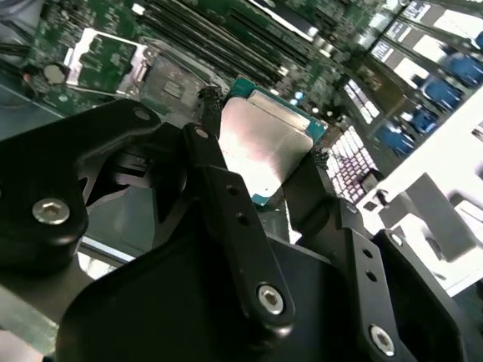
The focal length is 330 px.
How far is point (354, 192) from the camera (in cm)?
25.7
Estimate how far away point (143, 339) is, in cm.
5.4
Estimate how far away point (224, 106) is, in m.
0.136
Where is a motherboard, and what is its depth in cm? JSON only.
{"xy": [149, 32], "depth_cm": 31.9}
